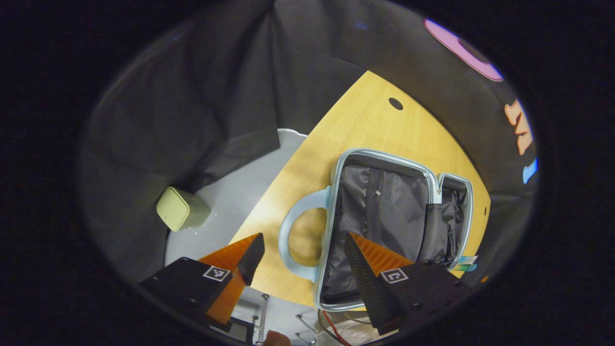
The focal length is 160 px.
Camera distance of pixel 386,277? 5.3 cm
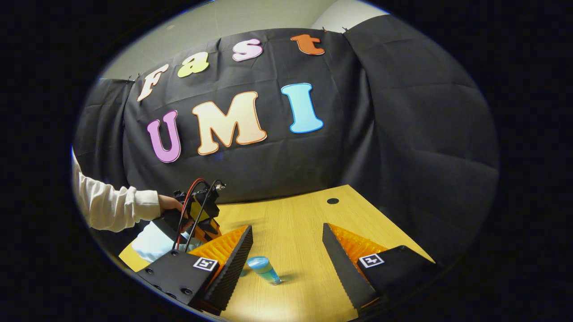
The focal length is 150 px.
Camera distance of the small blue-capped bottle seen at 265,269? 20.0 cm
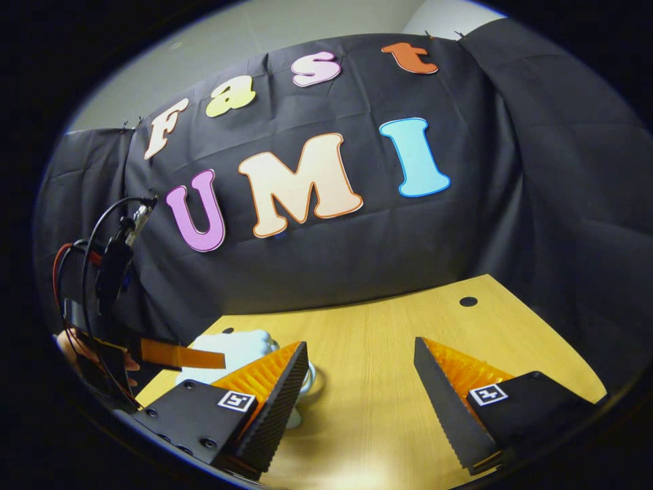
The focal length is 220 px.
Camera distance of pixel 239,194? 68.9 cm
